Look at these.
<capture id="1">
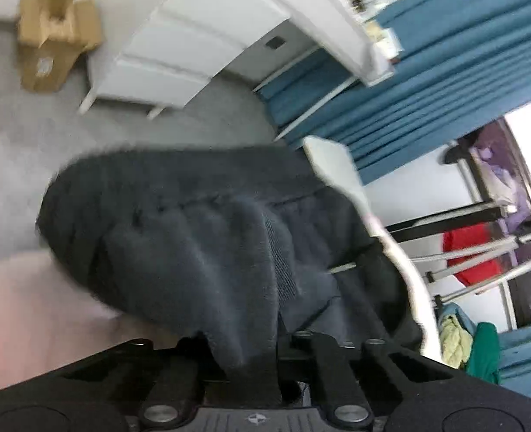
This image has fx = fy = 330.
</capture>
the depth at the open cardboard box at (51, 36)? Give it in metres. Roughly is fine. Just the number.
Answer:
0.7
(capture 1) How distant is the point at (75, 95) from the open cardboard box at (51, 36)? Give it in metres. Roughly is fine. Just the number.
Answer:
0.3
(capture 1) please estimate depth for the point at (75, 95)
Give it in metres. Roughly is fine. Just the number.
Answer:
0.9
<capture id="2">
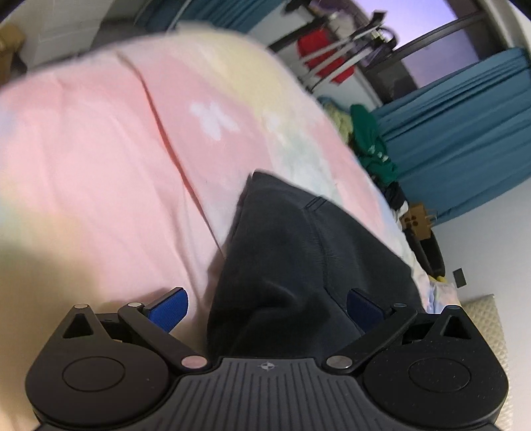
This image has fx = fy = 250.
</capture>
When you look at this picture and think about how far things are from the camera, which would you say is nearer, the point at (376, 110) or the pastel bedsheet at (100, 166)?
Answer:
pastel bedsheet at (100, 166)
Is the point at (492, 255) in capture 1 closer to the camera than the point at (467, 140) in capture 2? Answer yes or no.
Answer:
Yes.
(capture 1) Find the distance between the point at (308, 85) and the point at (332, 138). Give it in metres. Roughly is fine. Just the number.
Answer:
0.4
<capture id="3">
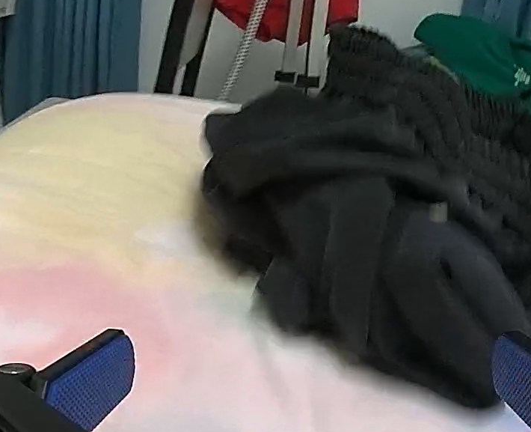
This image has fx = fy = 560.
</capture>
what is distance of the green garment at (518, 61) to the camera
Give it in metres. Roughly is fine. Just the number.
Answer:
1.7
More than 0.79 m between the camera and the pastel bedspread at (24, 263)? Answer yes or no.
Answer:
No.
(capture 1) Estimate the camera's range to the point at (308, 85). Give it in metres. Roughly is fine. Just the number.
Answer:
1.9
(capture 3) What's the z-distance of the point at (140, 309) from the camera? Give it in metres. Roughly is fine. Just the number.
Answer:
0.4
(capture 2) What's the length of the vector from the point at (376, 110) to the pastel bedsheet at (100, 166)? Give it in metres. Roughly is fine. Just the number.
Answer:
2.0
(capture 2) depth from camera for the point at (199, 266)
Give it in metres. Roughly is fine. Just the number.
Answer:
0.2
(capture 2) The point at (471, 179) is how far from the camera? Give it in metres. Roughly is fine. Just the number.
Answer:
1.7
